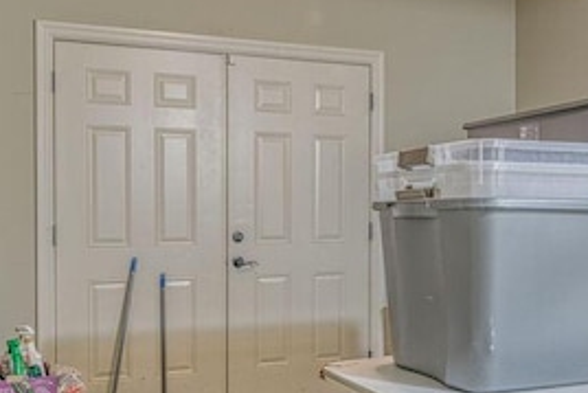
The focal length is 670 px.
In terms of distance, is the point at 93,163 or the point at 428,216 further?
the point at 93,163

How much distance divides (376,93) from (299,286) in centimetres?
129

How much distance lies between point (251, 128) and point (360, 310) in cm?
131

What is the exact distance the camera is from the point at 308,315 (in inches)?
157

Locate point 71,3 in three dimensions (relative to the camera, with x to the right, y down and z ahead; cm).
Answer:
(-117, -100, 352)

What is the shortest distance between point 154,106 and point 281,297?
131cm

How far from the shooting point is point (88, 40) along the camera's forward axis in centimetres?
354

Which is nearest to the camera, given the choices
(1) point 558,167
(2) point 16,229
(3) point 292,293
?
(1) point 558,167

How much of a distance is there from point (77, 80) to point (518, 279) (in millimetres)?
2785

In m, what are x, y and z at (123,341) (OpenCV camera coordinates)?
(-0.92, 0.78, 3.54)

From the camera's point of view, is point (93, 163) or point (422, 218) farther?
point (93, 163)

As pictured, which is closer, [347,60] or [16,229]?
[16,229]

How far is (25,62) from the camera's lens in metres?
3.41

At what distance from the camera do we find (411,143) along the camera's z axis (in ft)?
14.1

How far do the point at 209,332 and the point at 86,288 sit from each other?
0.72 m

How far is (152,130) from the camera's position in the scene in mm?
3650

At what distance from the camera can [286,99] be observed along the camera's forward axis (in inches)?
156

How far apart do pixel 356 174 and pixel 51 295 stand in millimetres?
1907

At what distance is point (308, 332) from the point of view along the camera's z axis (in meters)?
3.98

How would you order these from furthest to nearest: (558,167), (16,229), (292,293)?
(292,293) → (16,229) → (558,167)

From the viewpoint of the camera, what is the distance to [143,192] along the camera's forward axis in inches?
142

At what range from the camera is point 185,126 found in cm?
371

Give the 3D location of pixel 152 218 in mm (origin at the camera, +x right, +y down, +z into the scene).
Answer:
(-777, 125, 3629)
